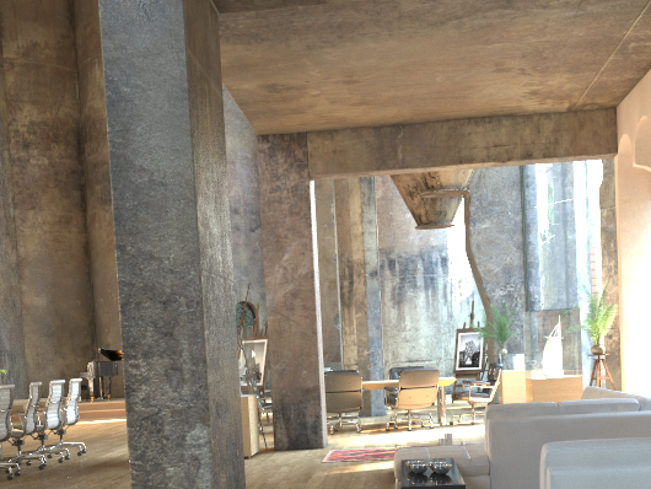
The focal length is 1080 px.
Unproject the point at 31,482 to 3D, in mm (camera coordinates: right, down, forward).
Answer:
(-3063, 2445, 10912)

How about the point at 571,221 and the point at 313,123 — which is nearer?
the point at 313,123

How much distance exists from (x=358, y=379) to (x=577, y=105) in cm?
480

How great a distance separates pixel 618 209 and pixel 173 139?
863 cm

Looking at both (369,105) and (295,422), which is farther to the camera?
(295,422)

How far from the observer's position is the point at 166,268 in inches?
222

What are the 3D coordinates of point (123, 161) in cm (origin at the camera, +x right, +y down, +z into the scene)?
(-105, -42, 571)

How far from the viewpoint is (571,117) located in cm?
1328

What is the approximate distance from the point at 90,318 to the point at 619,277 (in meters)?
18.5

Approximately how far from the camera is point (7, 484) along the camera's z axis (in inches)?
425

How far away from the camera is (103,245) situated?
2797cm

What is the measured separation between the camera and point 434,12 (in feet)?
30.2

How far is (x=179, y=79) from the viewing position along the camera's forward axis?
5732mm

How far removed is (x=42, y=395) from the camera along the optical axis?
2743 centimetres

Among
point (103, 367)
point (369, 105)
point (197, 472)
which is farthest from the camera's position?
point (103, 367)

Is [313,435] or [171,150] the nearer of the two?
[171,150]

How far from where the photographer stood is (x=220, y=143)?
6.62 metres

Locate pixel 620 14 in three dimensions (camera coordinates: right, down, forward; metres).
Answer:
(2.46, -1.88, 9.57)

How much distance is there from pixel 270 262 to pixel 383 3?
5083mm

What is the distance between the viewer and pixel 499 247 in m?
19.6

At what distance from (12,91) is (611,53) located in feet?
66.9

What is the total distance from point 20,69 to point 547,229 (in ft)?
116

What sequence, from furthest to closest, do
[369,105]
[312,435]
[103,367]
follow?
[103,367]
[312,435]
[369,105]
